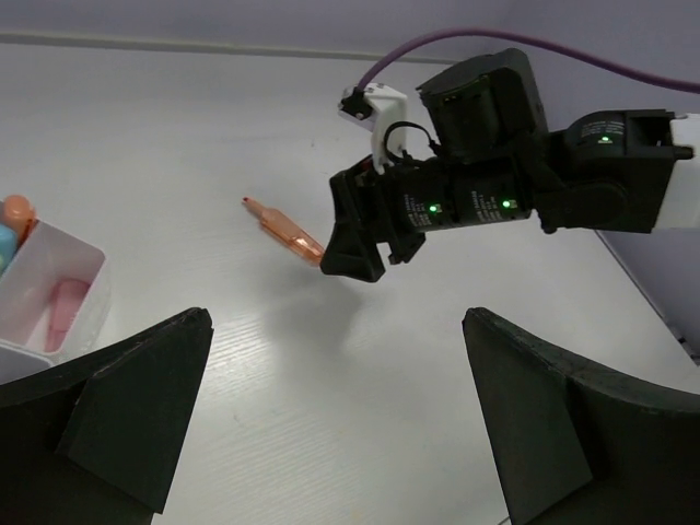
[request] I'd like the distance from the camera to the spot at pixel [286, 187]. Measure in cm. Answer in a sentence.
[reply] The z-distance from the camera to the spot at pixel [286, 187] is 53.7 centimeters.
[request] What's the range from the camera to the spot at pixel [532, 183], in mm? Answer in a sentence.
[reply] Along the camera's viewing axis, the spot at pixel [532, 183] is 292 millimeters out.
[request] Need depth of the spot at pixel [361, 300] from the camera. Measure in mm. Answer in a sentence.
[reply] The spot at pixel [361, 300] lies at roughly 494 millimeters from the camera.
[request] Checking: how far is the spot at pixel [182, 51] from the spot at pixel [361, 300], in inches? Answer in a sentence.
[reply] The actual distance between the spot at pixel [182, 51] and the spot at pixel [361, 300] is close to 17.1 inches.
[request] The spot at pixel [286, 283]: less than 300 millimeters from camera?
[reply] no
